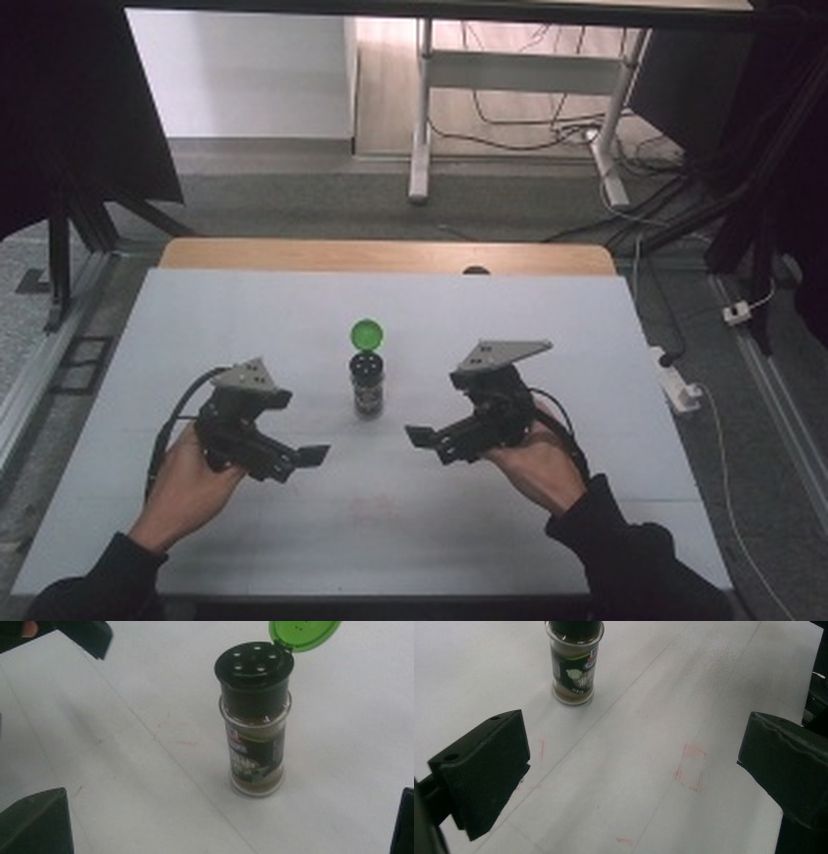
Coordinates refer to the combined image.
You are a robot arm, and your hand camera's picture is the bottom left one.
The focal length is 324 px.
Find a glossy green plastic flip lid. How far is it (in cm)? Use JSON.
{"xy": [307, 624], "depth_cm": 17.0}
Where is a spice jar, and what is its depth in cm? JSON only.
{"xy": [254, 747], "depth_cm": 19.6}
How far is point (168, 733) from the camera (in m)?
0.294
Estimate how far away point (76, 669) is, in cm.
37.5
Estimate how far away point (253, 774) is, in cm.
21.9
